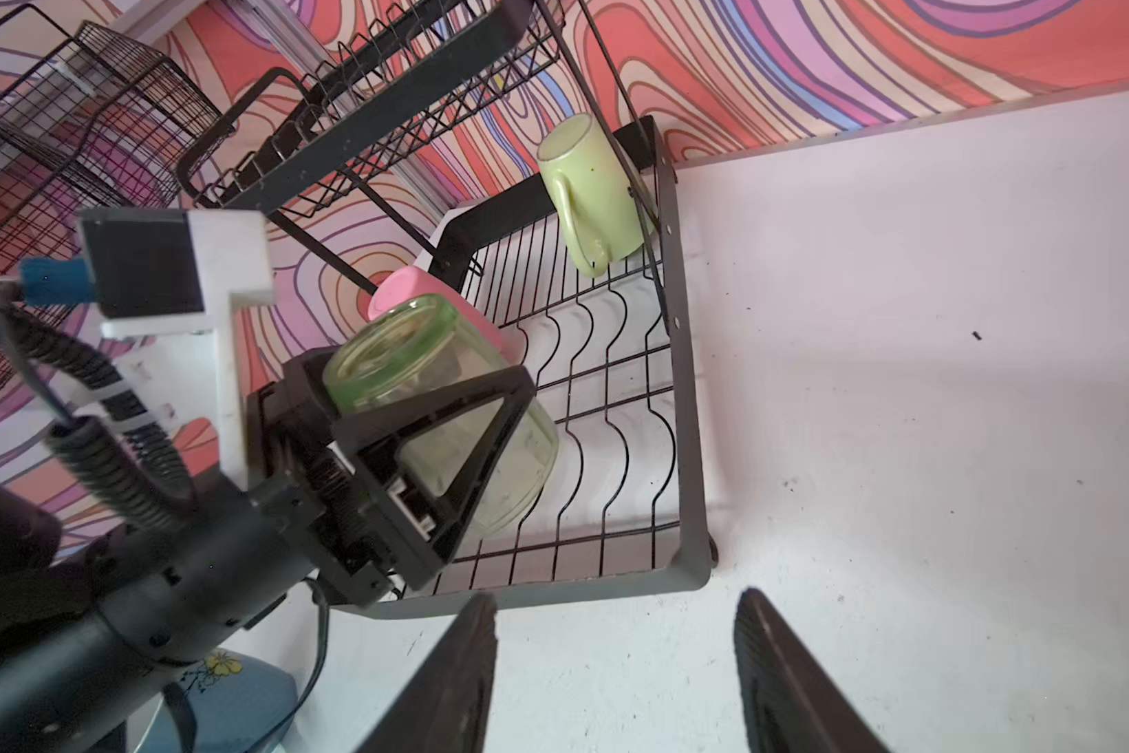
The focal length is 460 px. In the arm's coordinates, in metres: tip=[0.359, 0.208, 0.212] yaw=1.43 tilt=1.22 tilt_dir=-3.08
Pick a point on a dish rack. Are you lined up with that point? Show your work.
Dish rack: at (608, 535)
Spot straight below the gripper: (793, 704)
Gap right in the image ≈ -0.089 m
Gap up in the image ≈ 0.087 m
Image right, in the arm's axes = (cos(yaw), sin(yaw)) = (cos(1.43), sin(1.43)) = (0.140, 0.990)
Image up, in the arm's axes = (-sin(yaw), cos(yaw)) = (-0.990, 0.140)
Move = gap right * image right + gap up * image up = -0.089 * (0.140, 0.990) + 0.087 * (-0.990, 0.140) = (-0.099, -0.076) m
Goal = tip + move = (0.359, 0.208) + (-0.099, -0.076) = (0.260, 0.132) m
Length of the move = sqrt((-0.099)^2 + (-0.076)^2) = 0.125 m
Lined up (within 0.02 m)? 0.125 >= 0.02, so no
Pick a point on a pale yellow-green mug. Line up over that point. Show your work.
Pale yellow-green mug: at (585, 179)
Spot straight below the gripper: (793, 704)
Gap right in the image ≈ -0.059 m
Gap up in the image ≈ 0.330 m
Image right, in the arm's axes = (cos(yaw), sin(yaw)) = (cos(1.43), sin(1.43)) = (0.140, 0.990)
Image up, in the arm's axes = (-sin(yaw), cos(yaw)) = (-0.990, 0.140)
Move = gap right * image right + gap up * image up = -0.059 * (0.140, 0.990) + 0.330 * (-0.990, 0.140) = (-0.335, -0.012) m
Goal = tip + move = (0.359, 0.208) + (-0.335, -0.012) = (0.024, 0.196) m
Length of the move = sqrt((-0.335)^2 + (-0.012)^2) = 0.335 m
Lined up before moving (within 0.02 m)? 0.335 >= 0.02, so no
